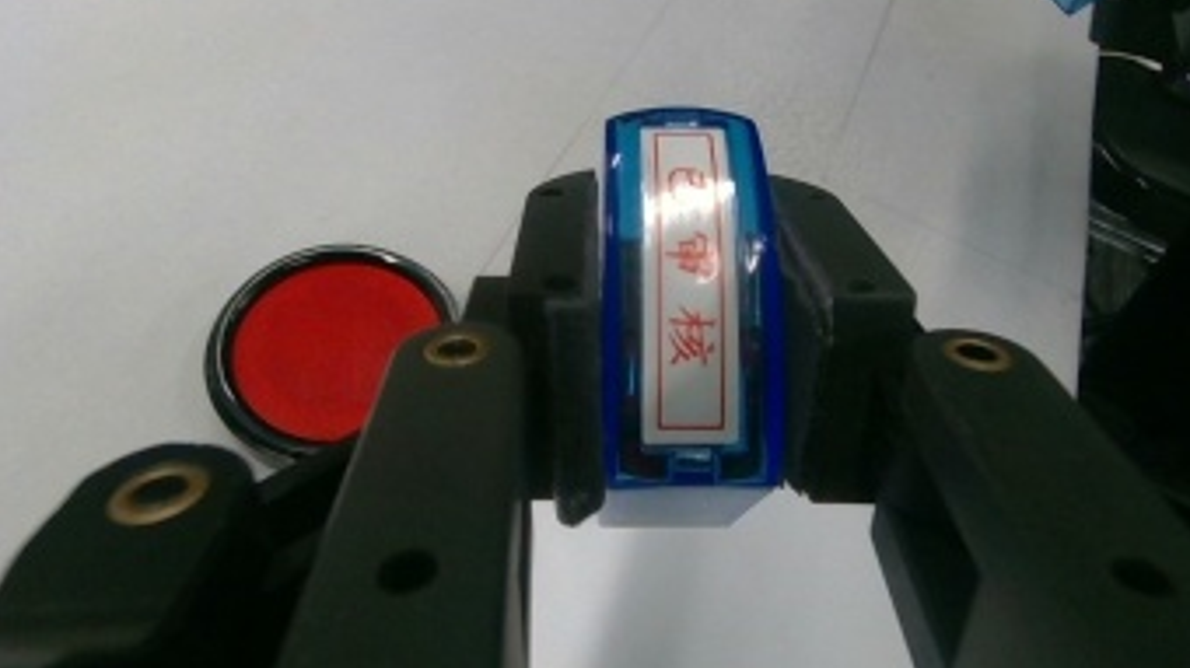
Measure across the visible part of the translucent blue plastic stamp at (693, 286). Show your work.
True size ≈ 5.9 cm
Endpoints: (693, 110), (693, 522)
Apparent size = 522 − 110 = 412 px
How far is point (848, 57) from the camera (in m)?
0.34
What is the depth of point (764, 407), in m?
0.10
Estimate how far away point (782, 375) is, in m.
0.10
